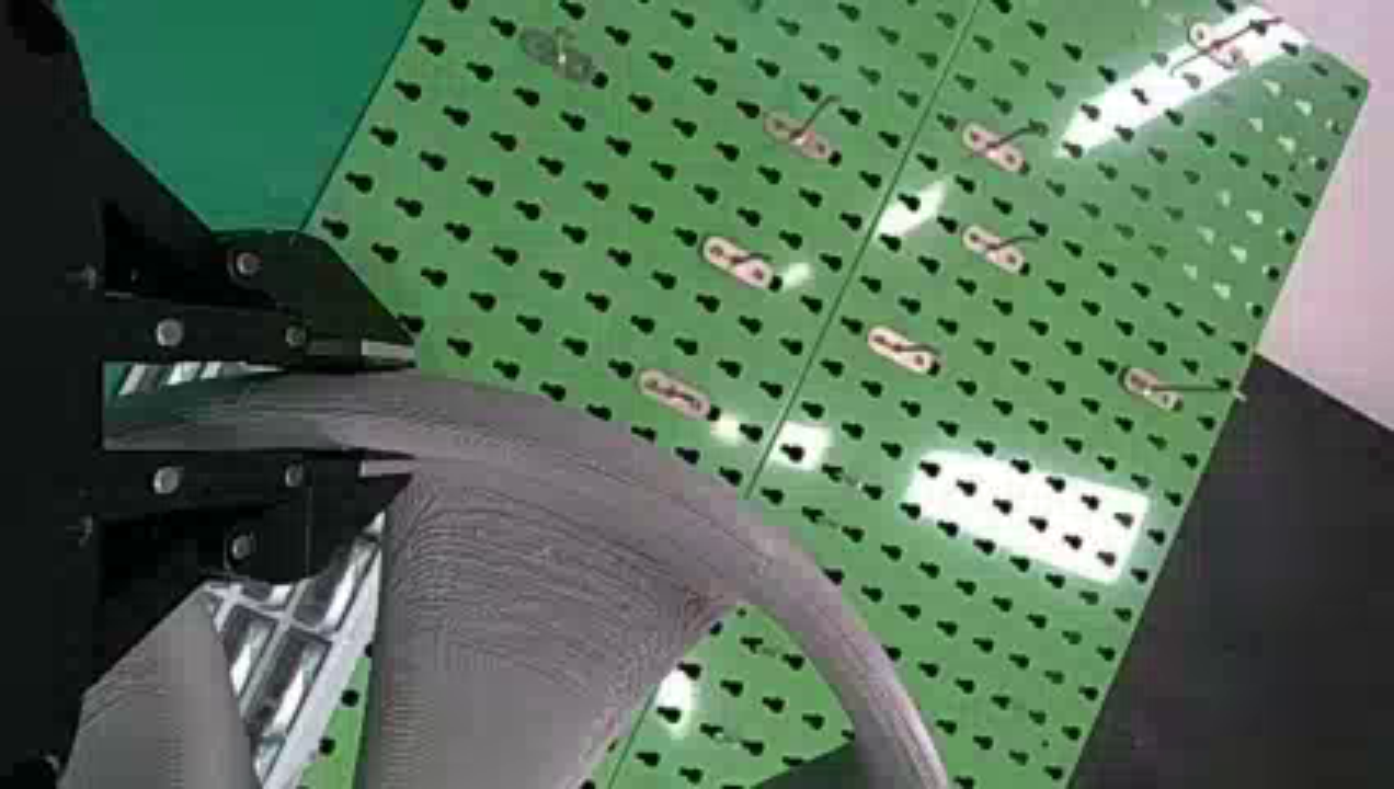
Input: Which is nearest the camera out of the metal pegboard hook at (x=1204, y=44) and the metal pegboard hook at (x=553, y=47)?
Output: metal pegboard hook at (x=553, y=47)
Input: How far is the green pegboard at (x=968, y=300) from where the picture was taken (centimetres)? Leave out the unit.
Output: 67.8
